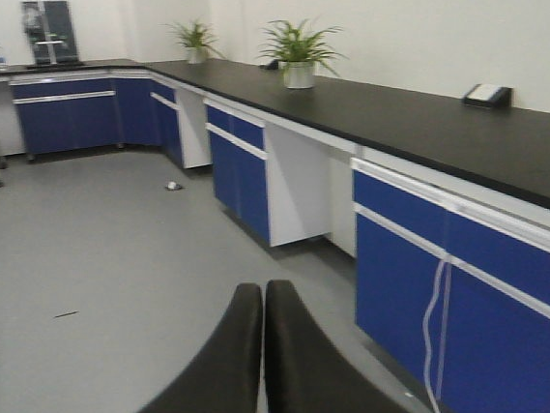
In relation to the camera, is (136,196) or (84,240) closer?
(84,240)

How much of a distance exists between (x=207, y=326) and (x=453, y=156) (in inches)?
43.49

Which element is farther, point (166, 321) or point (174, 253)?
point (174, 253)

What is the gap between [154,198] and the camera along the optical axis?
310.4cm

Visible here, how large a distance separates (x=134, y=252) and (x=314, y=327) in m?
2.412

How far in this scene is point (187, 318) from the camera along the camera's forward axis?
185.7cm

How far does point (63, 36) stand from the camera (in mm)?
4310

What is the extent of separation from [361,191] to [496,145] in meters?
0.391

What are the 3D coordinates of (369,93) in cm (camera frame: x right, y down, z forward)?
(40.3, -48.2, 203.1)

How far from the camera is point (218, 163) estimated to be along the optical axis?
2676mm

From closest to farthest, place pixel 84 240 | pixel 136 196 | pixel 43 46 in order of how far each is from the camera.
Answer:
pixel 84 240 → pixel 136 196 → pixel 43 46

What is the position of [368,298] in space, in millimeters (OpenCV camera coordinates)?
(305, 299, 1574)

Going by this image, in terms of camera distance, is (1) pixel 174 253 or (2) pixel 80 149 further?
(2) pixel 80 149

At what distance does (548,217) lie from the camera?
0.916 m

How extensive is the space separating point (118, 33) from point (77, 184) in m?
1.893

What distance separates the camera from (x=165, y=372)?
1583mm

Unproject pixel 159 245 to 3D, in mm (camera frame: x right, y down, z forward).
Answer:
(-597, 200, 2464)

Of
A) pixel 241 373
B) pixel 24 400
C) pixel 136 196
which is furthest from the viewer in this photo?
pixel 136 196

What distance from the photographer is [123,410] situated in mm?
1438

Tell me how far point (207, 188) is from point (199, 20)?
180.1 cm

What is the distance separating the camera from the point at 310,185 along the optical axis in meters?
2.221

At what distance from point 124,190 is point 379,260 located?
2.300 meters

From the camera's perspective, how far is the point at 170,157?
402.3 centimetres
